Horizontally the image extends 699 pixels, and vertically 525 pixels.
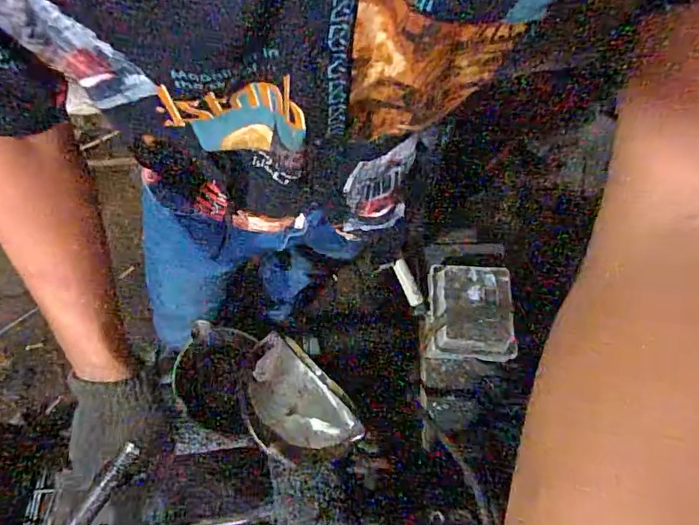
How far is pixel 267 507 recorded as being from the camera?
53.8 centimetres

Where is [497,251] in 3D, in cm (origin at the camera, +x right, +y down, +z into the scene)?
(17.8, -1.3, 62.7)

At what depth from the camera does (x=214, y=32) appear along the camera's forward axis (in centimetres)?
26.5

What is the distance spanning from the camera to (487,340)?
66.3cm

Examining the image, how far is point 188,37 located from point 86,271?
0.213 meters

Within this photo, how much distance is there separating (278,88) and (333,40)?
2.51 inches

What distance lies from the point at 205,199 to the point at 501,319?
1.312ft

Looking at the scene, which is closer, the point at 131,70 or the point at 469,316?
the point at 131,70

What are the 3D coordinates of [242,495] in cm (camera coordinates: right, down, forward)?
(-11.9, 25.6, 54.7)

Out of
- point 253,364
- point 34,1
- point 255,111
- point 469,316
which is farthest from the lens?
point 469,316

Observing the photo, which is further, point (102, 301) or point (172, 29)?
point (102, 301)

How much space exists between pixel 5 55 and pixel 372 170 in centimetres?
29.3

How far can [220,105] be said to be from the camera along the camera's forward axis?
329 mm

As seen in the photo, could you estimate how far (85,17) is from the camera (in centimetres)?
24.9

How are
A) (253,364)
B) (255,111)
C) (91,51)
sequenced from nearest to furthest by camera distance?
1. (91,51)
2. (255,111)
3. (253,364)

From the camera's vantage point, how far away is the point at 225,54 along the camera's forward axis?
28.0 cm

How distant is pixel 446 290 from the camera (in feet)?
2.220

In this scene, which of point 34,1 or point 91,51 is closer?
point 34,1

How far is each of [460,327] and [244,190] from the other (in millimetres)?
337

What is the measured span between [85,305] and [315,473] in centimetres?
31.3

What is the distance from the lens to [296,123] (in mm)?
316

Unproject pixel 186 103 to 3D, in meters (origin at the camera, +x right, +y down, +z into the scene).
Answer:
(-0.107, -0.105, 0.324)

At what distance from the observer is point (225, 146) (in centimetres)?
37.9
